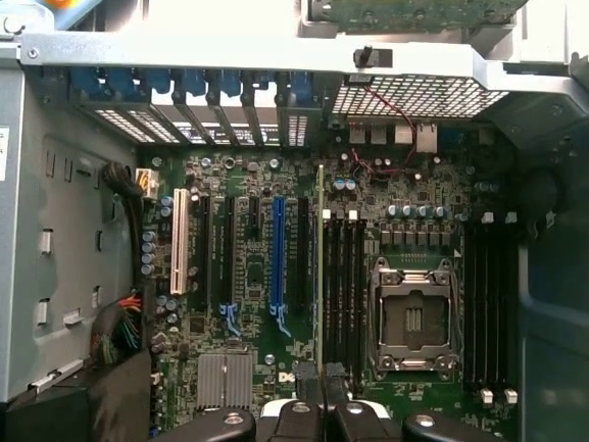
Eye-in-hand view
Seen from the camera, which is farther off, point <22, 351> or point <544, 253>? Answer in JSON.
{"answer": "point <544, 253>"}

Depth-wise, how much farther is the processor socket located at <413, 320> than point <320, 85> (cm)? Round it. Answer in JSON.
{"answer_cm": 10}

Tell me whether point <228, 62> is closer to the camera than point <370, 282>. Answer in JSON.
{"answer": true}

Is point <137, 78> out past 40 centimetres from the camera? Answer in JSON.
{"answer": false}

